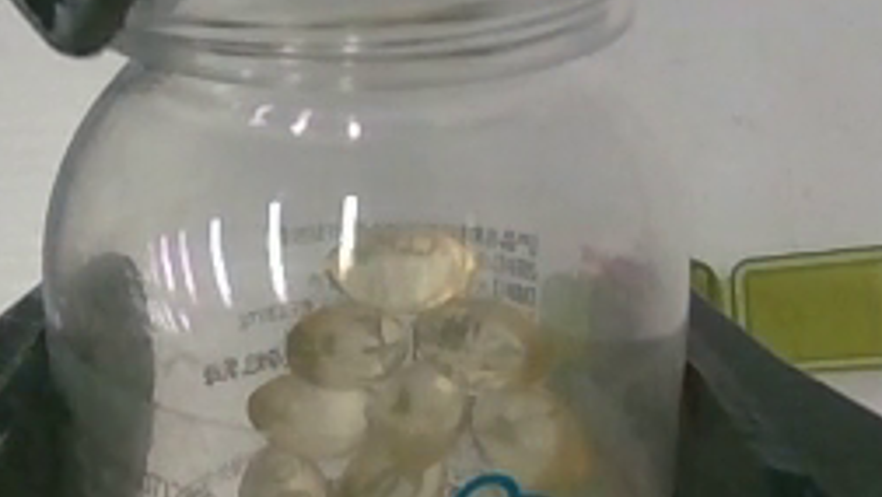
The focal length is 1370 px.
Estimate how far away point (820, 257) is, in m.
0.318
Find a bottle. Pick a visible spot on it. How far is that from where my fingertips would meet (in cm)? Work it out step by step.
Where the fingertips would meet: at (373, 283), depth: about 14.9 cm
Bottle: at (369, 250), depth: about 8.5 cm
Forward = object depth - fingertip depth = 8.5 - 14.9 = -6.4 cm
Right of the fingertips: about 0.0 cm
Down from the fingertips: about -1.0 cm
Distance = sqrt(forward^2 + right^2 + down^2) = sqrt((-6.4)^2 + 0.0^2 + (-1.0)^2) = 6.5 cm
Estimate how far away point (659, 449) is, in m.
0.104
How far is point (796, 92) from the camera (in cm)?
36.6
